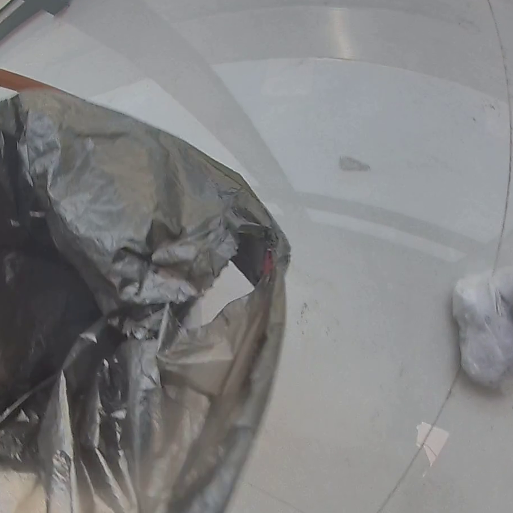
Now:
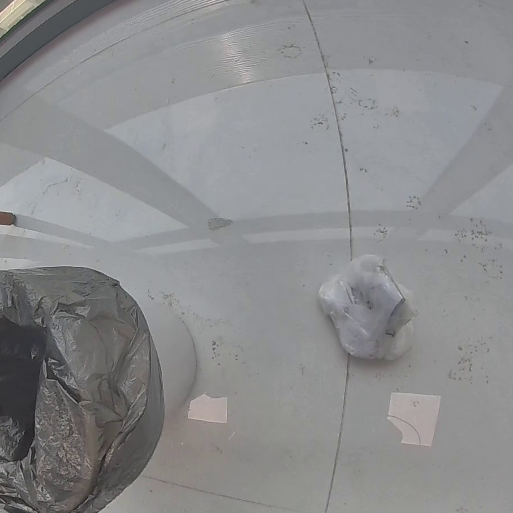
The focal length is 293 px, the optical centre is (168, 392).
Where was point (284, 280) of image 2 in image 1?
[414, 257]
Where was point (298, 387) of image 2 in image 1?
[389, 389]
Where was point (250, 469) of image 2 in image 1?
[296, 465]
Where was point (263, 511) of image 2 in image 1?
out of view
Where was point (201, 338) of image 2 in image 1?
[289, 293]
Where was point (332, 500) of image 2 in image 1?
out of view
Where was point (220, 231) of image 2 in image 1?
[352, 173]
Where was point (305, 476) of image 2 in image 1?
[356, 491]
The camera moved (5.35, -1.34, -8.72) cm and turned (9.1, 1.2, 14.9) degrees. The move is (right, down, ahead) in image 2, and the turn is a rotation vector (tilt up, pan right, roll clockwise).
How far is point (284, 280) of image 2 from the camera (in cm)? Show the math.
Same point in image 1: (414, 257)
Lens distortion: too large to triangulate
Estimated depth ≈ 32.5 cm
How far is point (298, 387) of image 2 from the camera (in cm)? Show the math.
Same point in image 1: (389, 389)
Lens distortion: too large to triangulate
Estimated depth ≈ 34.9 cm
